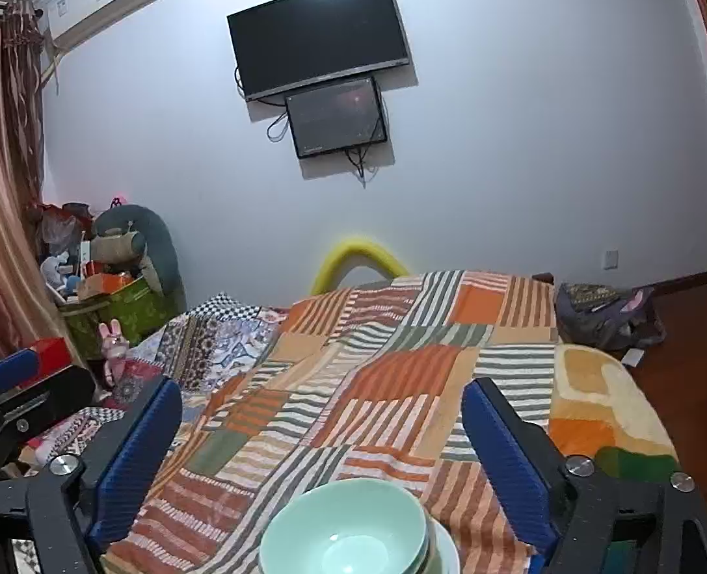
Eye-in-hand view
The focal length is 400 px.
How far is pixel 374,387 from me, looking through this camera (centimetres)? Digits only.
63.5

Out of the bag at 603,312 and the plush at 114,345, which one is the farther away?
bag

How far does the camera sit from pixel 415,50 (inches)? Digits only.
58.4

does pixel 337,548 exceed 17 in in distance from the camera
Nope

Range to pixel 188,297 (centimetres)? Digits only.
198.9

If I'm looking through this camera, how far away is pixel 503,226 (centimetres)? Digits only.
170.8

